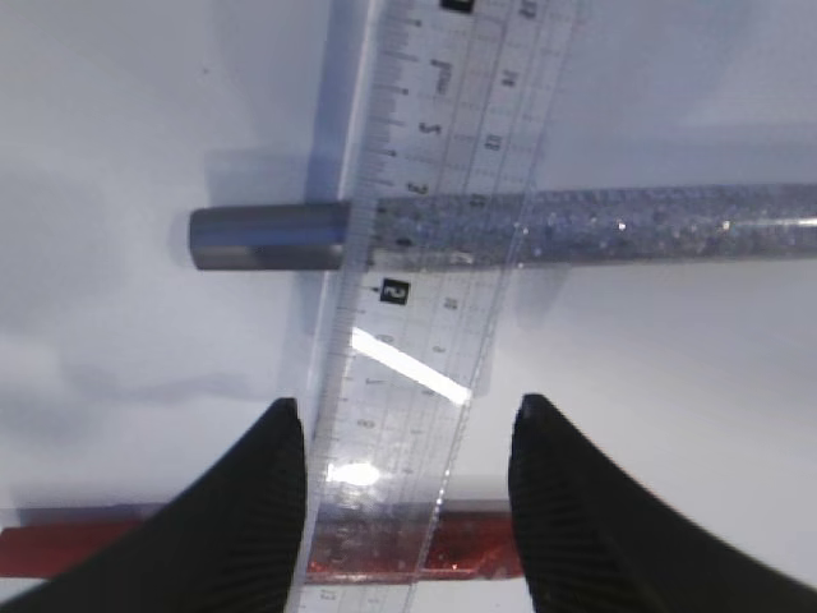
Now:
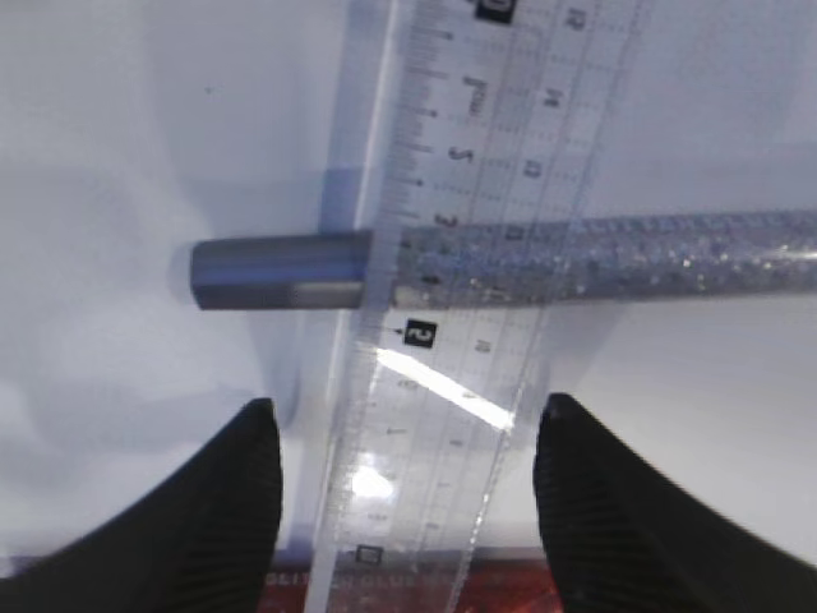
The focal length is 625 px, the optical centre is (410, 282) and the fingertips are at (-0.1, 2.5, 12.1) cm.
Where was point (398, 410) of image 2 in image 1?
[375, 362]
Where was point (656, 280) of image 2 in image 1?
[604, 245]
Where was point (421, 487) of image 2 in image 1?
[396, 435]
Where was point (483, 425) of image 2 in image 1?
[451, 378]
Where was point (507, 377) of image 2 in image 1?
[472, 332]
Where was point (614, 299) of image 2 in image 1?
[567, 262]
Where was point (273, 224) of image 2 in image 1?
[264, 194]
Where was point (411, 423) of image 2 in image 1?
[387, 373]
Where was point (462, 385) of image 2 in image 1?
[432, 339]
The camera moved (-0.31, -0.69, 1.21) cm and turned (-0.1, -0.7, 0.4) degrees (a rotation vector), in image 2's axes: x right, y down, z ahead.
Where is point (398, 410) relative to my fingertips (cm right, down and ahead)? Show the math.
In image 1: (375, 362)
Lens distortion: small
Without the rotation = (375, 362) rotated by (0.1, 0.7, -0.4) degrees = (383, 361)
Disparity in y = 361 - 410 = -49 px
Pixels from centre = 361 - 282 = 79 px
Depth = (focal length * move down - pixels from centre * move ahead) / disparity = (625 * (-0.69) - 79 * 1.21) / (-49) = (-431.25 - 95.59) / (-49) = -526.84 / (-49) = 10.8 cm
Right of the camera = (x - centre x) * depth / focal length = (398 - 410) * 10.8 / 625 = -0.2 cm
Down from the camera = (y - centre y) * depth / focal length = (410 - 282) * 10.8 / 625 = 2.2 cm
From the fingertips = (right, down, depth) - fingertips = (-0.2, 2.2, 10.8) - (-0.1, 2.5, 12.1) = (-0.1, -0.3, -1.3) cm
If I closed now, would that point be between the fingertips? yes
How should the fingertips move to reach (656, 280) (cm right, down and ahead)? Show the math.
In image 1: (604, 245)
Lens distortion: small
Without the rotation = (604, 245) rotated by (0.1, 0.7, -0.4) degrees = (612, 242)
Disparity in x = 612 - 656 = -44 px
Pixels from centre = 612 - 410 = 202 px
Depth = (focal length * move right - pixels from centre * move ahead) / disparity = (625 * (-0.31) - 202 * 1.21) / (-44) = (-193.75 - 244.42) / (-44) = -438.17 / (-44) = 10.0 cm
Right of the camera = (x - centre x) * depth / focal length = (656 - 410) * 10.0 / 625 = 3.9 cm
Down from the camera = (y - centre y) * depth / focal length = (280 - 282) * 10.0 / 625 = 0.0 cm
From the fingertips = (right, down, depth) - fingertips = (3.9, 0.0, 10.0) - (-0.1, 2.5, 12.1) = (4.0, -2.5, -2.1) cm
If I closed now, would that point be between the fingertips? no
